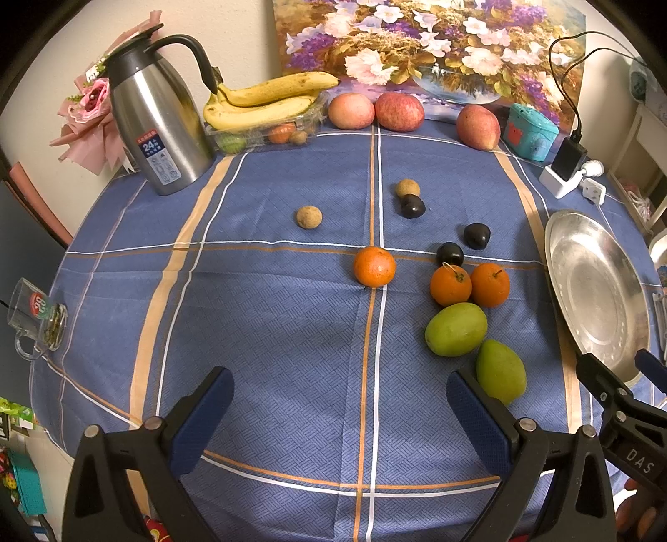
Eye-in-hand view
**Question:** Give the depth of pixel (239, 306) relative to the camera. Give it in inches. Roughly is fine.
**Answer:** 9in

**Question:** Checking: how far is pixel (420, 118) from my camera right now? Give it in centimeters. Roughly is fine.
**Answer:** 32cm

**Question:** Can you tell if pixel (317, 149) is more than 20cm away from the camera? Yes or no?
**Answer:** yes

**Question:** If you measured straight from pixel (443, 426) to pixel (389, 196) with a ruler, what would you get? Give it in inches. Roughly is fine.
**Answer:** 9in

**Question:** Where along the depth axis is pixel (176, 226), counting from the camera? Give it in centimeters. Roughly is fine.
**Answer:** 28cm

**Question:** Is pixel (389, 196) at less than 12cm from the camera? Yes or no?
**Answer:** no

